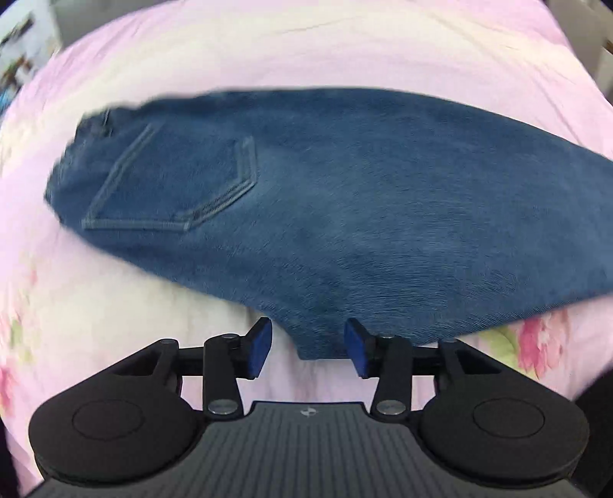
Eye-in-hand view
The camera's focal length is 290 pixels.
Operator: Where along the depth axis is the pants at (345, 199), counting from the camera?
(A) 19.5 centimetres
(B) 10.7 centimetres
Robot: (A)
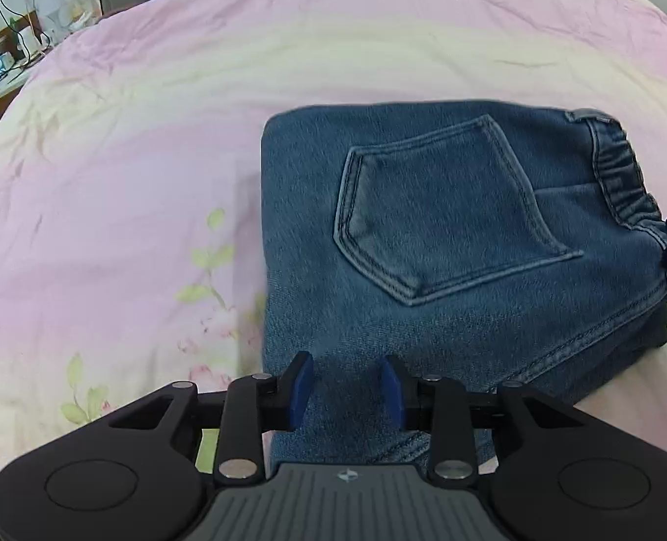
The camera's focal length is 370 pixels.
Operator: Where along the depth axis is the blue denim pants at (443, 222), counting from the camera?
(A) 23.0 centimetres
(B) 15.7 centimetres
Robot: (A)
